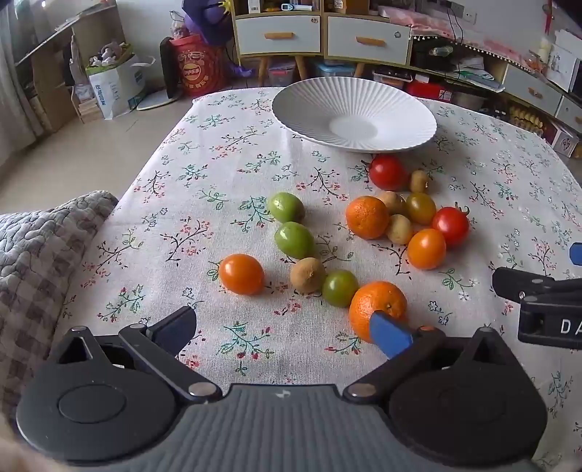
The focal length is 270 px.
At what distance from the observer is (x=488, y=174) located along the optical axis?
0.923ft

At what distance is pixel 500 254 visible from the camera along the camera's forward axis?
8.37 inches

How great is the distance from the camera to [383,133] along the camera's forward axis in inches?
12.39

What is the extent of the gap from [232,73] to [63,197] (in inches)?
40.74

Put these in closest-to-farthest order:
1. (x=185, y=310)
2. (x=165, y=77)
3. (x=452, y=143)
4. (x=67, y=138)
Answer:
(x=185, y=310) < (x=452, y=143) < (x=165, y=77) < (x=67, y=138)

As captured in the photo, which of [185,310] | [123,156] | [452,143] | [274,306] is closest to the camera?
[185,310]

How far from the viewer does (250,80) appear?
3.811 ft

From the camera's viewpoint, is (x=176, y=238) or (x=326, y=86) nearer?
(x=176, y=238)

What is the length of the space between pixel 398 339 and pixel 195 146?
338 mm

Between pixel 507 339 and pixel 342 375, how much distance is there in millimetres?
153

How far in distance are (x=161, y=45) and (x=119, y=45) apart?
1.219 feet

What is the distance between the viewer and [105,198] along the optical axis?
0.946 ft

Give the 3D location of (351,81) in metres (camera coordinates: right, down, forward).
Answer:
(0.106, -0.262, 0.354)

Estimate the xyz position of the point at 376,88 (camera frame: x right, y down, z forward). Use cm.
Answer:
(14.3, -24.6, 34.4)

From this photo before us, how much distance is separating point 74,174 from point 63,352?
1304mm

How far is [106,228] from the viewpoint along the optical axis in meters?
0.262

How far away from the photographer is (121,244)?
248 mm

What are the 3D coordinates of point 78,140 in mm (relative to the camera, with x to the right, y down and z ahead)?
(-1188, -632, 1144)

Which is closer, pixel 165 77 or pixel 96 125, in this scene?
pixel 165 77

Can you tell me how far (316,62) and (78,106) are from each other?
4.857 ft

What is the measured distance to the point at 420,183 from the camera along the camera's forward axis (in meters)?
0.247

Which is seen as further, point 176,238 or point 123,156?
point 123,156

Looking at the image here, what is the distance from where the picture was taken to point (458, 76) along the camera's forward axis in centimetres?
86.7
